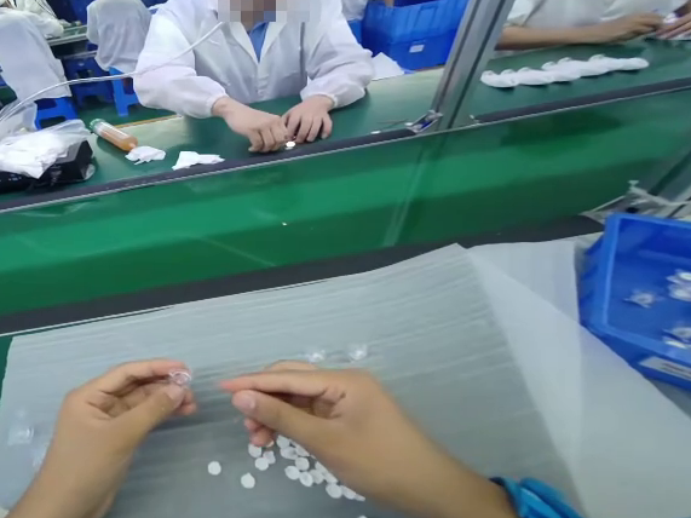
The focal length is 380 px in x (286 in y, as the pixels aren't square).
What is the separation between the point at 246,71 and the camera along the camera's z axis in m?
0.91

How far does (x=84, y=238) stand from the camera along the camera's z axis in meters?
0.71

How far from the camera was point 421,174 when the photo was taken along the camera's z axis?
93.3cm

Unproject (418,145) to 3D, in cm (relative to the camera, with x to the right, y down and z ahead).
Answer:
(13.6, -30.3, 86.6)

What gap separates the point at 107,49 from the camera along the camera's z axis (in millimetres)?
2144

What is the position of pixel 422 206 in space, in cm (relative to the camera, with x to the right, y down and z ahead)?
(15.6, -16.1, 99.5)

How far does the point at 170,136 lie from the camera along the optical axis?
77.0 centimetres

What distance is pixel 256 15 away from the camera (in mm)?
829

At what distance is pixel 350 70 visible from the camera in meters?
0.87

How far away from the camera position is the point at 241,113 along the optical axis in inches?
25.77

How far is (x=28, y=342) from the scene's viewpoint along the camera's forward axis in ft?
1.12
